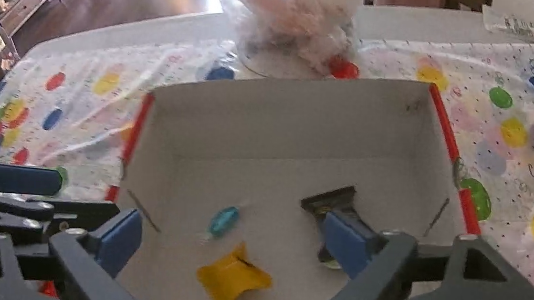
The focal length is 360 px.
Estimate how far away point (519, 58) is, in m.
0.431
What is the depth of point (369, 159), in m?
0.375
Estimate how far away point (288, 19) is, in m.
0.416
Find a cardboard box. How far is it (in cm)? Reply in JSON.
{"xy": [290, 112], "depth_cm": 35.0}
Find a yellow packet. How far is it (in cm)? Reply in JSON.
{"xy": [234, 277], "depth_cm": 29.3}
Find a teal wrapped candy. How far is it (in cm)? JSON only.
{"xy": [223, 221], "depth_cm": 34.5}
